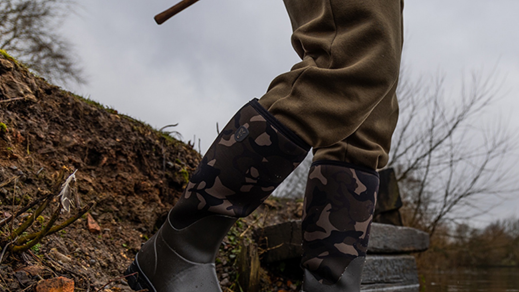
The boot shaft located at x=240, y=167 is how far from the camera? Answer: Approx. 75.3cm
